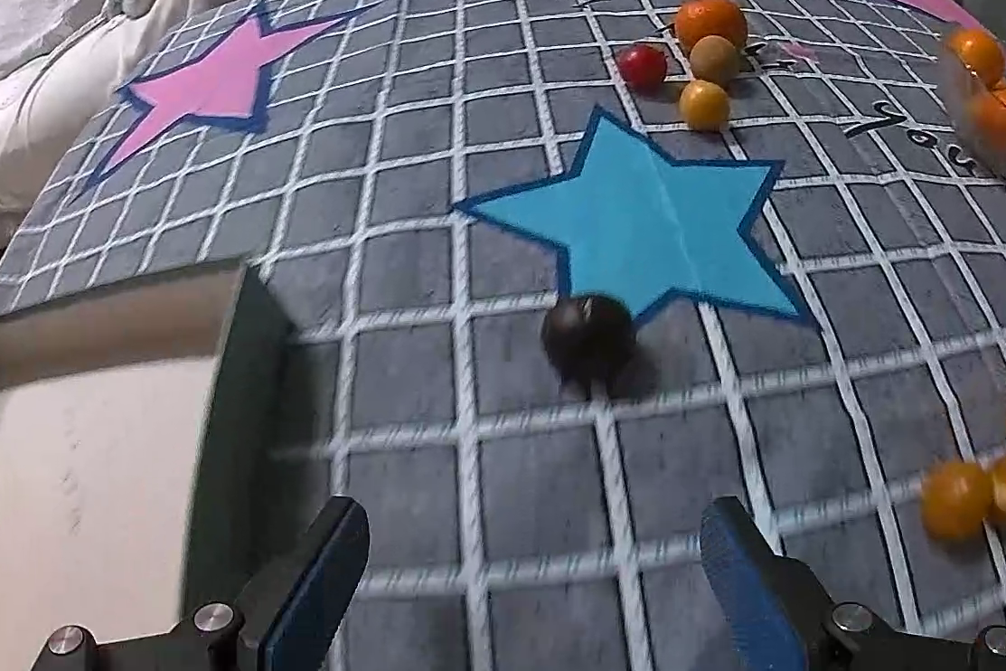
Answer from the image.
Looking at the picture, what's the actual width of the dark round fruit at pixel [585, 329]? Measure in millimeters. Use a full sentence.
Edge to edge, the dark round fruit at pixel [585, 329] spans 26mm.
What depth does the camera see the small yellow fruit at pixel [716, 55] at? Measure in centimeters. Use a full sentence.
The estimated depth of the small yellow fruit at pixel [716, 55] from the camera is 22.6cm.
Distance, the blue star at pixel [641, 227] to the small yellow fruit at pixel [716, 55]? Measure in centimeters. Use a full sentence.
The direct distance between the blue star at pixel [641, 227] and the small yellow fruit at pixel [716, 55] works out to 11.2cm.
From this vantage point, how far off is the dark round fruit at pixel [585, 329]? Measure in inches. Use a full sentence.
Along the camera's viewing axis, the dark round fruit at pixel [585, 329] is 5.9in out.
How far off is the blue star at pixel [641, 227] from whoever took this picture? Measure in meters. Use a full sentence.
From the lens, the blue star at pixel [641, 227] is about 0.194m away.
